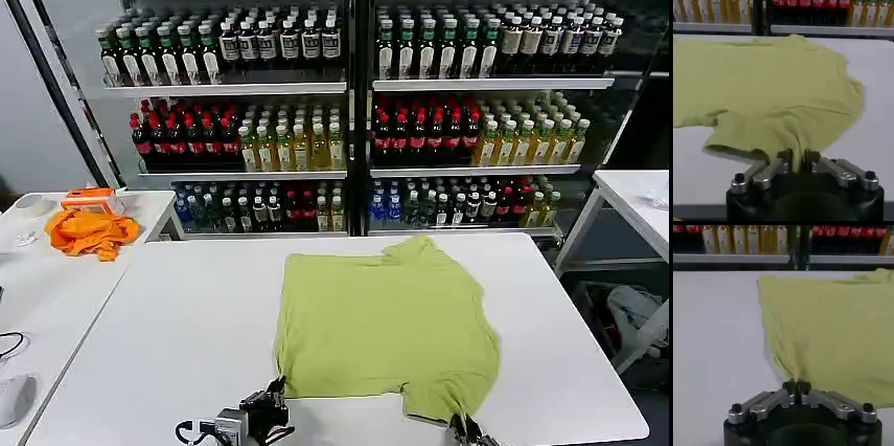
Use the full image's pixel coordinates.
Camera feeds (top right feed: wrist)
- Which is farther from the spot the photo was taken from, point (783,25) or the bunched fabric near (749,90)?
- point (783,25)
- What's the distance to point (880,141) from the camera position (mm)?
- about 252 mm
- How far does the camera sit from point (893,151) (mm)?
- about 237 mm
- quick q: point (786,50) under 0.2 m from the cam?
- no
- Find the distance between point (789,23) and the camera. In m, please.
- about 1.133 m
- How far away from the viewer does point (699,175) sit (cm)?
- about 20.8 cm
